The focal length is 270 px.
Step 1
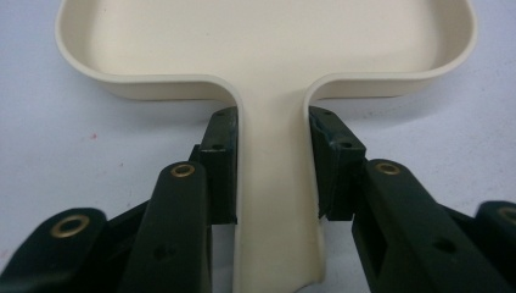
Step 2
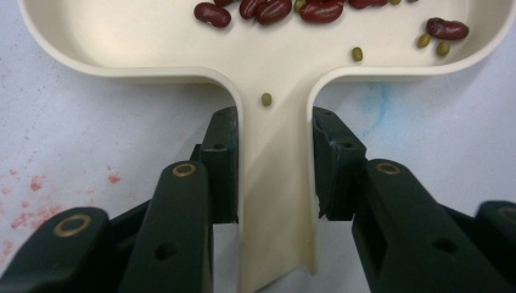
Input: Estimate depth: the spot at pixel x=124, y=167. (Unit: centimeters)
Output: 10.9 cm
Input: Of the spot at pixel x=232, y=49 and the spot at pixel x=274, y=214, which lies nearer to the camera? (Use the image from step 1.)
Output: the spot at pixel x=274, y=214
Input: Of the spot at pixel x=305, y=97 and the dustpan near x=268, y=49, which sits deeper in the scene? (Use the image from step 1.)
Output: the dustpan near x=268, y=49
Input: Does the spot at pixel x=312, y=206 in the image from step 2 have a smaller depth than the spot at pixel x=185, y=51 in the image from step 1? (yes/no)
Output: yes
